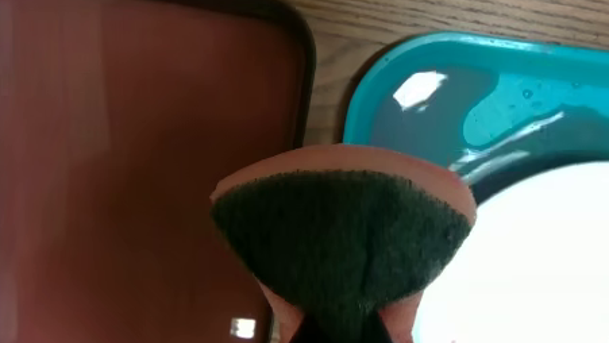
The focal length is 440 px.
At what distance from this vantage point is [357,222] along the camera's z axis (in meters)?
0.08

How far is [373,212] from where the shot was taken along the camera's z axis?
3.21 inches

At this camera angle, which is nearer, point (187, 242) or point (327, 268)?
point (327, 268)

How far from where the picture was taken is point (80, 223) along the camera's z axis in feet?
0.85

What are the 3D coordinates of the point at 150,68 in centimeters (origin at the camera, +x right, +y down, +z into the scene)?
(-7.9, -5.3, 23.4)

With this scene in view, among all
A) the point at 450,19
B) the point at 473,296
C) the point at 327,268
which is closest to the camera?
the point at 327,268

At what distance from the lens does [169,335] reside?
0.27 metres

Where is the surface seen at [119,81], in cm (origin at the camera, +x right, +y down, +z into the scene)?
(-9.6, -4.7, 23.7)

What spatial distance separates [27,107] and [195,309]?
0.14 meters

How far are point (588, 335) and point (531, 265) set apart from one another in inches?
2.28

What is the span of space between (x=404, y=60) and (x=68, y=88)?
0.577 feet

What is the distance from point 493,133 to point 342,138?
7.8 centimetres

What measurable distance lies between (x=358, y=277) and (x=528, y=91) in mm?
178

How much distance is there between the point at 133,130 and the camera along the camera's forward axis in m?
0.24

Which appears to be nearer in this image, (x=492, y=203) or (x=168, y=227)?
(x=492, y=203)

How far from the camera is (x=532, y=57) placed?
0.20 metres

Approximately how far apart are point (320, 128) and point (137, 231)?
4.75 inches

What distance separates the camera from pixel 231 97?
23.2cm

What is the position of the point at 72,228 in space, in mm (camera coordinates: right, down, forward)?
(-132, 33, 261)

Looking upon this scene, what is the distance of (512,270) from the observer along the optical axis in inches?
9.17

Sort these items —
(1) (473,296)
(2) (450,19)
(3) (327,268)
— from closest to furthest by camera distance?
(3) (327,268)
(2) (450,19)
(1) (473,296)

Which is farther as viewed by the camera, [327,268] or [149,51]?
[149,51]

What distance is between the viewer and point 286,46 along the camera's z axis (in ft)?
0.73
